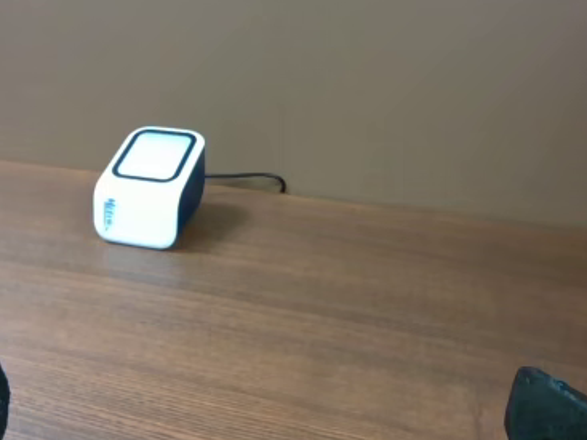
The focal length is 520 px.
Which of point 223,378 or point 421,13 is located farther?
point 421,13

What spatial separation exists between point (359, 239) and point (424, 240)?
0.068m

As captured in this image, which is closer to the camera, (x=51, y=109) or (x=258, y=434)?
(x=258, y=434)

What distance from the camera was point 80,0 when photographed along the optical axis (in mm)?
580

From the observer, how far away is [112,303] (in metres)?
0.424

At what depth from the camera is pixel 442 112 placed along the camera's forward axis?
0.573 metres

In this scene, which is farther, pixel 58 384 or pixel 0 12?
pixel 0 12

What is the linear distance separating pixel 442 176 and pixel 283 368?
0.332 m

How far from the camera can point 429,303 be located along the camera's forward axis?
45.3 centimetres

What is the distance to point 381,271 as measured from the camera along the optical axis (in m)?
0.494

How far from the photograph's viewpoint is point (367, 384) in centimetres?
36.2

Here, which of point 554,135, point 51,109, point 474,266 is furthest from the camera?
point 51,109

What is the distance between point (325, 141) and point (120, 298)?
300 mm

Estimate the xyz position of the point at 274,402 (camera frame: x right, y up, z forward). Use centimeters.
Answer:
(-1.3, -11.8, 34.1)

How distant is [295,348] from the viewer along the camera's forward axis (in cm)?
39.0

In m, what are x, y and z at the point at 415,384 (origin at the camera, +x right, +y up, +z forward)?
(0.082, -0.112, 0.364)

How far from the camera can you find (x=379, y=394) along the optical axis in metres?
0.354

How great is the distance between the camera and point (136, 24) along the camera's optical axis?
58.3 cm

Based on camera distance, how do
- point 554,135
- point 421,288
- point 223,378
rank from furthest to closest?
point 554,135, point 421,288, point 223,378

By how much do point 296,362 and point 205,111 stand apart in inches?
13.83

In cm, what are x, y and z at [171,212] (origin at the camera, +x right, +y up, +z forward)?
(-11.5, 0.8, 48.4)

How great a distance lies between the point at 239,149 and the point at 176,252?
18.2cm

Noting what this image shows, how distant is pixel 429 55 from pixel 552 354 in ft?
1.028
